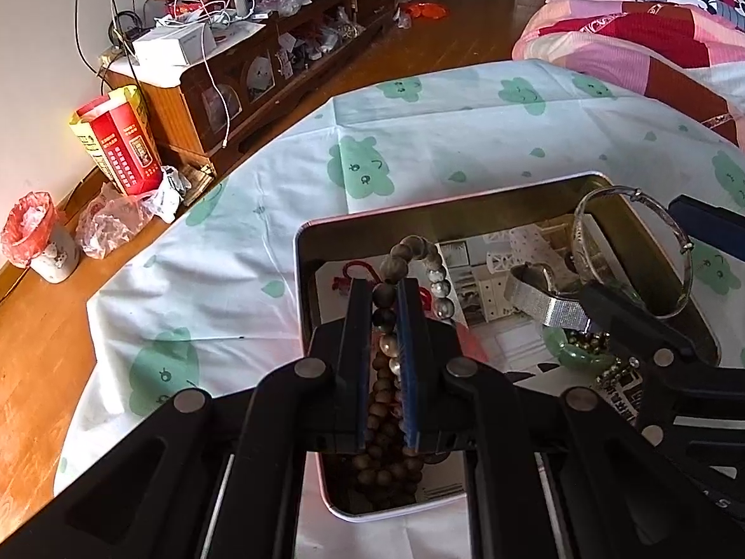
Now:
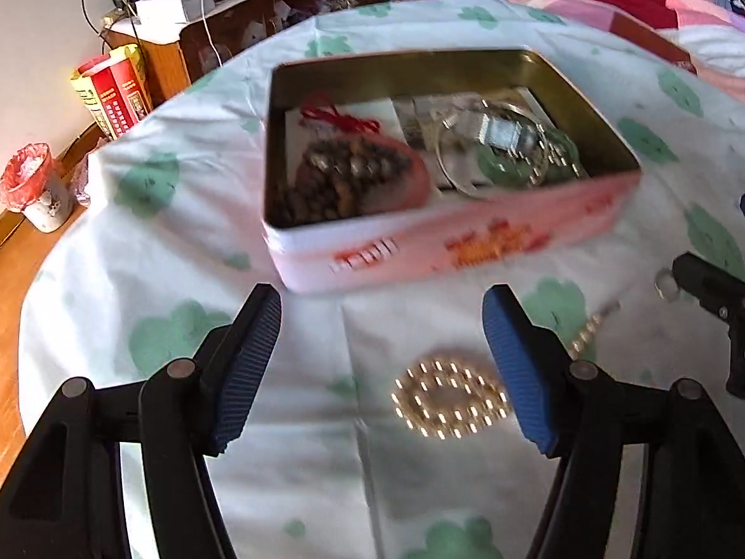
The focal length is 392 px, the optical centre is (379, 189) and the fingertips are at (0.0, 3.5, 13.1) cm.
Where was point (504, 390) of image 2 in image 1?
out of view
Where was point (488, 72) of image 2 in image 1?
[550, 200]
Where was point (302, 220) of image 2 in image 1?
[367, 484]
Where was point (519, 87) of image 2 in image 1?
[582, 214]
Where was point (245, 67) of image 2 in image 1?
[257, 188]
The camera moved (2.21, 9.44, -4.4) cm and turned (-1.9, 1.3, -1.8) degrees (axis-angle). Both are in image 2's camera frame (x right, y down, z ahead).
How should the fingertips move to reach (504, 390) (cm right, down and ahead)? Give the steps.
In image 1: out of view, so can't triangulate
Depth ~ 14.2 cm
Right of the camera ~ 5.2 cm
Down from the camera ~ 8.4 cm
Offset = (right, down, depth) - fingertips = (5.2, 8.4, 14.2) - (0.0, 3.5, 13.1) = (5.2, 4.9, 1.1) cm
If I closed now, would that point be between the fingertips? no
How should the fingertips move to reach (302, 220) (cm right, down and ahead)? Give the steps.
In image 1: (367, 484)
Lens distortion: too large to triangulate
Depth ~ 16.8 cm
Right of the camera = (x - centre x) * depth / focal length = (302 - 379) * 16.8 / 392 = -3.3 cm
Down from the camera = (y - centre y) * depth / focal length = (220 - 189) * 16.8 / 392 = 1.3 cm
Offset = (right, down, depth) - fingertips = (-3.3, 1.3, 16.8) - (0.0, 3.5, 13.1) = (-3.3, -2.2, 3.7) cm
If I closed now, would that point be between the fingertips? no
